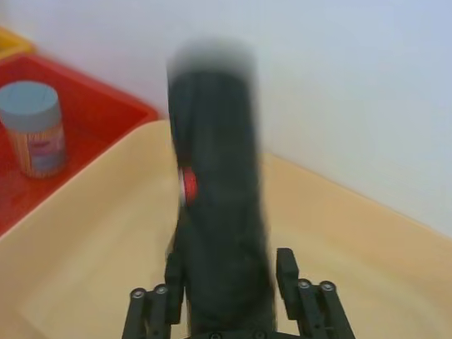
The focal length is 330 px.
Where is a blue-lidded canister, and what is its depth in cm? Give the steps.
Location: (28, 106)
Edges: (21, 81), (48, 175)
Apparent size = sqrt((48 - 21)^2 + (175 - 81)^2) = 98 px
Physical size ≈ 8.8 cm
Depth = focal length * physical size / apparent size = 330 * 8.8 / 98 = 29.6 cm
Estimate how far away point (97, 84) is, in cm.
34.1
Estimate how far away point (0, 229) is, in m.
0.280
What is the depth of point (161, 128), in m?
0.307
